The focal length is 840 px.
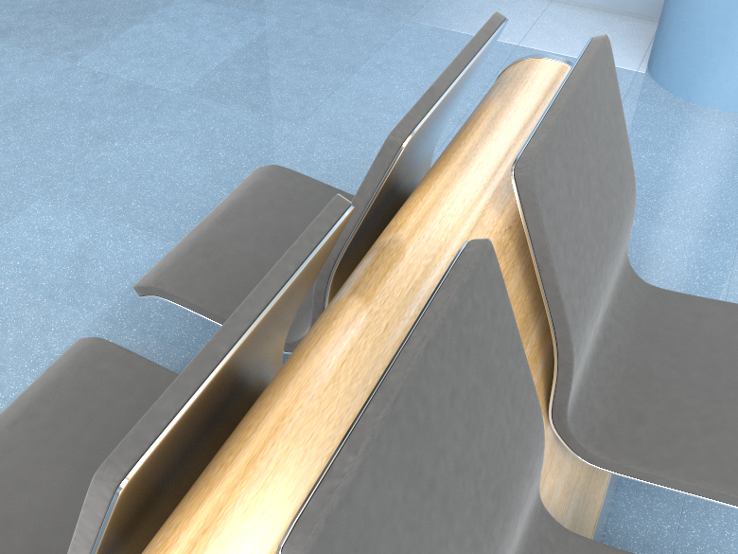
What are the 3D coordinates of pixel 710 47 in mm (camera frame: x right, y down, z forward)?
(1222, -820, 3005)

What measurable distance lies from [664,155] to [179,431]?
240cm

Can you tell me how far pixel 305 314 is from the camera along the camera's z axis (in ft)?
5.41

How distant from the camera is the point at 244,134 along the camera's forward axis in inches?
113

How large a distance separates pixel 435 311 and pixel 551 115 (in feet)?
1.58

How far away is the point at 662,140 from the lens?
2.93 m

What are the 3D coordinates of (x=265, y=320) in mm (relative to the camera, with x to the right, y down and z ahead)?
(-117, 49, 950)

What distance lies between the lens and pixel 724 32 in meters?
2.95

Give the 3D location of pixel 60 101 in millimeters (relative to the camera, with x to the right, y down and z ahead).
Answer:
(-1104, -625, 3012)

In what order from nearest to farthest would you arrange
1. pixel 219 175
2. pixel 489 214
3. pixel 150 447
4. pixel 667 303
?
pixel 150 447 < pixel 489 214 < pixel 667 303 < pixel 219 175

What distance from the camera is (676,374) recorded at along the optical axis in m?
1.55

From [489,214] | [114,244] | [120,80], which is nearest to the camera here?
[489,214]

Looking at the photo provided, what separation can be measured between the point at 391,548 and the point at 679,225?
202 cm

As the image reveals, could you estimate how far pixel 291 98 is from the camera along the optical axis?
3.08m

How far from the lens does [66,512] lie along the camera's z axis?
1289 mm

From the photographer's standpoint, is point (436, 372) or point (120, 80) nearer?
point (436, 372)

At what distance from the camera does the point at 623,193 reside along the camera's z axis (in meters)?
1.54

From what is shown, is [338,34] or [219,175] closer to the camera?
[219,175]

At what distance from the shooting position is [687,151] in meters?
2.88

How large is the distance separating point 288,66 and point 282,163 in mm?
682

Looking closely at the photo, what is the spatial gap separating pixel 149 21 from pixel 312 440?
9.96 ft

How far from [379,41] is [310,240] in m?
2.62

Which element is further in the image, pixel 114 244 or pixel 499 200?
pixel 114 244
